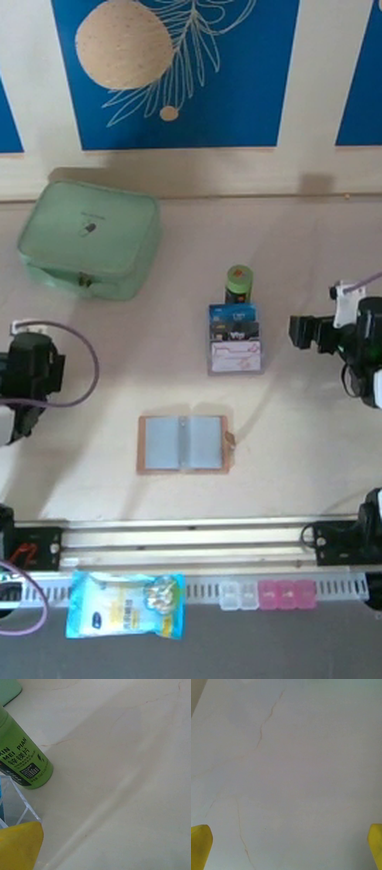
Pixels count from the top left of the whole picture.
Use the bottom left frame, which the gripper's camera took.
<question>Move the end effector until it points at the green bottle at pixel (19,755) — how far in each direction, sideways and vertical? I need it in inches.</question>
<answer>4.2 inches left and 0.7 inches up should do it.</answer>
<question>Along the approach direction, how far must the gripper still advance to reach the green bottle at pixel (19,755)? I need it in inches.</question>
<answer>Looks like 3.4 inches.</answer>
